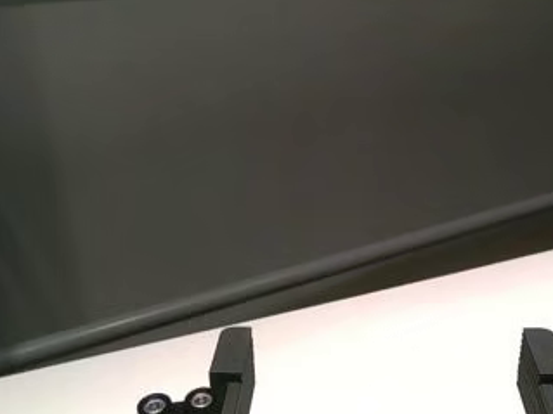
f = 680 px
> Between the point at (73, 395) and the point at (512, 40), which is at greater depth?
The point at (512, 40)
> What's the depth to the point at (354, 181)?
101.9 cm
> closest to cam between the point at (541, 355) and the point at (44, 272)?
The point at (541, 355)
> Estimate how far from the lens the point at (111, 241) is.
89.1 cm
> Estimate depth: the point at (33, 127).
81.2 cm
